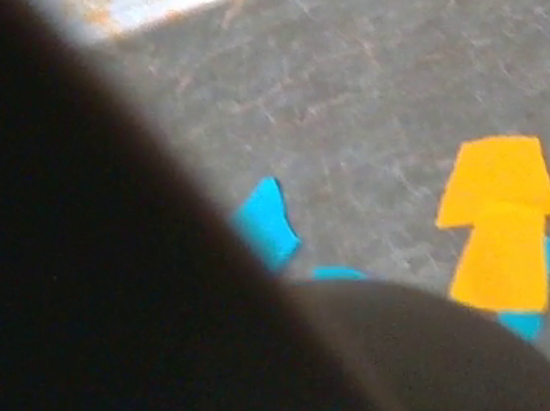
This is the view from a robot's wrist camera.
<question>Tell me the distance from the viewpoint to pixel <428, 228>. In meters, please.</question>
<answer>I'd estimate 0.351 m.</answer>
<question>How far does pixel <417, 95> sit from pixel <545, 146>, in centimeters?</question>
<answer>Around 9.5 cm, point to point.</answer>
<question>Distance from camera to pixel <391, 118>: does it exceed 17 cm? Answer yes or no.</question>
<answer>yes</answer>
